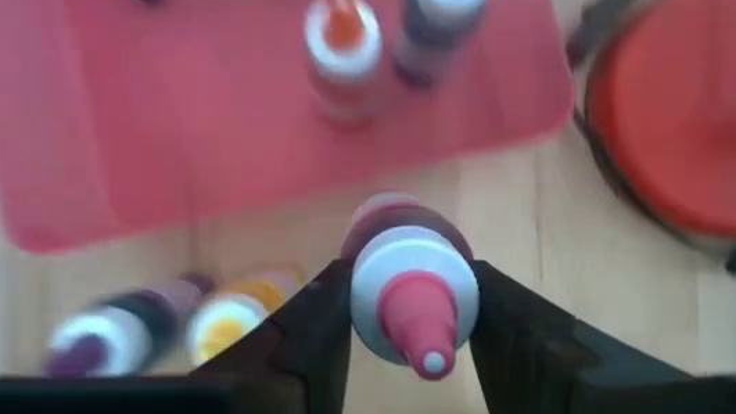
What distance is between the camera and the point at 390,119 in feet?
0.847

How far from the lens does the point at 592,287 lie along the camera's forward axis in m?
0.259

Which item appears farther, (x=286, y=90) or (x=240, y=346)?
(x=286, y=90)

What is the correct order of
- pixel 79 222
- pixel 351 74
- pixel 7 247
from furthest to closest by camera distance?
pixel 7 247
pixel 79 222
pixel 351 74

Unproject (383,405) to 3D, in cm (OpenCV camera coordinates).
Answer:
(0.9, 11.4, 25.6)

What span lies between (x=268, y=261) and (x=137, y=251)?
0.244 ft

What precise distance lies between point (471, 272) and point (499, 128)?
18.5cm

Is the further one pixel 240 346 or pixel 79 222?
pixel 79 222

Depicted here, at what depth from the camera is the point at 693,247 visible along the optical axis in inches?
10.18

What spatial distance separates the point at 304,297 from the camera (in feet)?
0.269

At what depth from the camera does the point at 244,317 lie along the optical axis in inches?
6.37

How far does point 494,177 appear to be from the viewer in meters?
0.259

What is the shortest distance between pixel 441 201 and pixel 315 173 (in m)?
0.074

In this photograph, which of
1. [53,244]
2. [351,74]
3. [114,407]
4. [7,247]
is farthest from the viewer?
[7,247]

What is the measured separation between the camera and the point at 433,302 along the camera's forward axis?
82 mm

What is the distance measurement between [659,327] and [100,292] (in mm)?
324

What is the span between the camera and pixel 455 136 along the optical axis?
25.8 cm

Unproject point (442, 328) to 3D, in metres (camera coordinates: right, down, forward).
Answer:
(0.013, 0.021, 0.076)

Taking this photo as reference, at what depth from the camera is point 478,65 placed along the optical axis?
0.259m

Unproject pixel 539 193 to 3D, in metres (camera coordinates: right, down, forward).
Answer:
(0.100, -0.008, 0.259)

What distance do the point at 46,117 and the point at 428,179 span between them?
0.201 metres

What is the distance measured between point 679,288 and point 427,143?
171mm

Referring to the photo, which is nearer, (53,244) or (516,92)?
(53,244)
